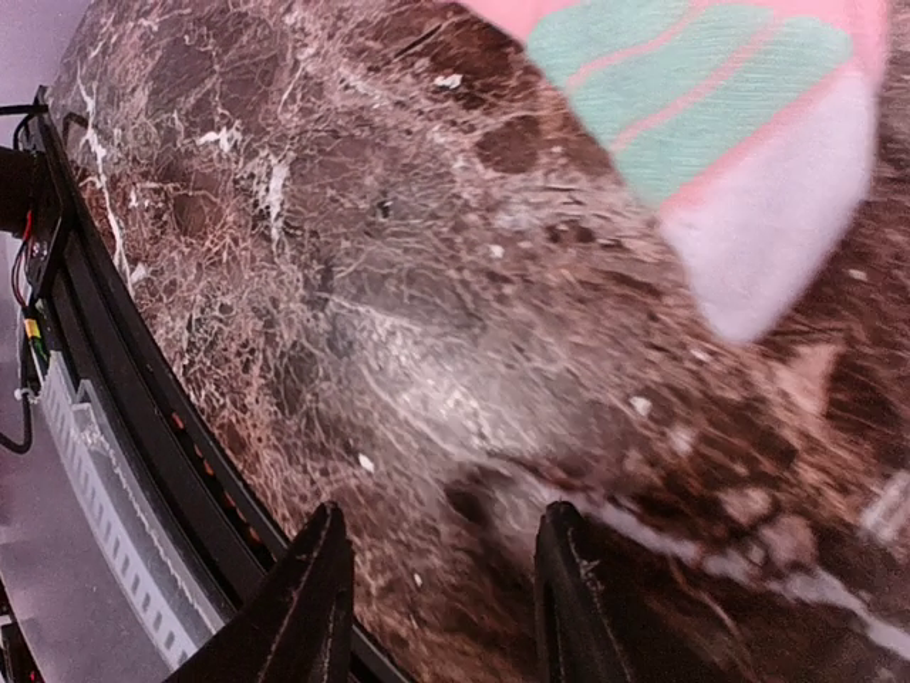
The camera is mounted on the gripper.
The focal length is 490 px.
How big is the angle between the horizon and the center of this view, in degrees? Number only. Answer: 65
